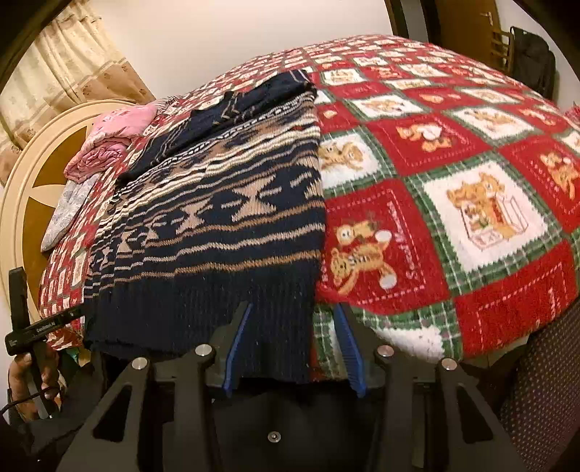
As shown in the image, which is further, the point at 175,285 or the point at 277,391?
the point at 175,285

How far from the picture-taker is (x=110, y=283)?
237 mm

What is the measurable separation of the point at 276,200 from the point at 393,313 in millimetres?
127

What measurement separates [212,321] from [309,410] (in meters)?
0.10

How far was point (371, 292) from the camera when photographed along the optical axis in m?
0.13

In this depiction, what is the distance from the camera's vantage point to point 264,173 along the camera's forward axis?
8.32 inches

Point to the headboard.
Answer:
(32, 189)

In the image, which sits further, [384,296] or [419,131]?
[419,131]

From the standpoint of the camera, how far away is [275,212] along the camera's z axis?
0.18m

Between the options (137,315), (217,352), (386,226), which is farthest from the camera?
(137,315)

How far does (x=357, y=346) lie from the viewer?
0.08 m

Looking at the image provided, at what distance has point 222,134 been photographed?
0.34 m

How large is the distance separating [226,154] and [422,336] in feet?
0.96

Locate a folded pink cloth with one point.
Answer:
(112, 138)

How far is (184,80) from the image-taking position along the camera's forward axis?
147.2cm

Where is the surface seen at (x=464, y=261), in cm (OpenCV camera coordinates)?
(10.1, 0.7, 10.2)

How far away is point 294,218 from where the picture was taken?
16.9cm

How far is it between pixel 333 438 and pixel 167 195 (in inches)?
12.86

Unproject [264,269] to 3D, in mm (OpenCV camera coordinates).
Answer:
(-20, 14, 159)
